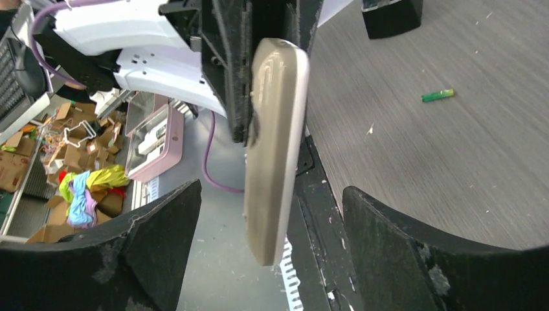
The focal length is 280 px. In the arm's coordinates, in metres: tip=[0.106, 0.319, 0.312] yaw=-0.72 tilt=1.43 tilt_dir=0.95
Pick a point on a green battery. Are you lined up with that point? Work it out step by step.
Green battery: pixel (447, 93)
Where the gripper would land if lowered vertically: (270, 188)
Error right in the image ≈ 0.112 m
Error up in the image ≈ 0.226 m
Image right, in the arm's axes = (cos(yaw), sin(yaw)) = (cos(-0.72), sin(-0.72)) = (0.752, -0.659)
Image up, in the arm's axes = (-sin(yaw), cos(yaw)) = (0.659, 0.752)
Move = error right · image right + error up · image up = 0.112 · (0.752, -0.659) + 0.226 · (0.659, 0.752) = (0.233, 0.096) m
Goal = tip + move = (0.106, 0.319) + (0.233, 0.096) = (0.339, 0.415) m
Distance to move = √(0.233² + 0.096²) = 0.252 m
Lined up (within 0.02 m)? 0.252 ≥ 0.02, so no
